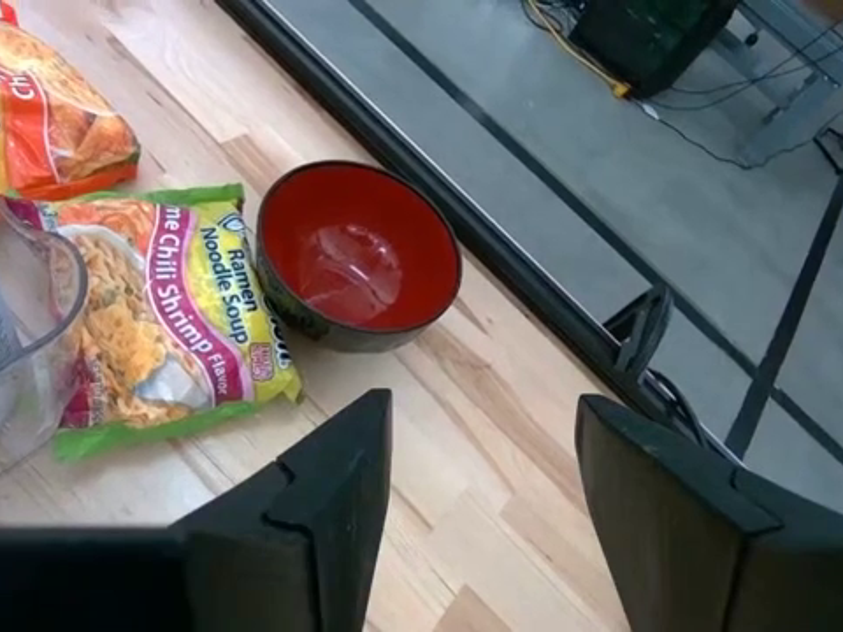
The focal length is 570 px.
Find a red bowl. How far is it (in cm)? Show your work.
Position in the image: (355, 255)
Endpoints: (272, 185), (429, 325)
Size in pixels = √((429 - 272)² + (325 - 185)²) = 210 px
Actual size ≈ 11.4 cm
Distance from the camera = focal length · actual size / size in pixels = 570 · 11.4 / 210 = 30.9 cm
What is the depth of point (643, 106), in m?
2.653
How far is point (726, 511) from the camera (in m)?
0.062
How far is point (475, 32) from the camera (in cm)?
240.0
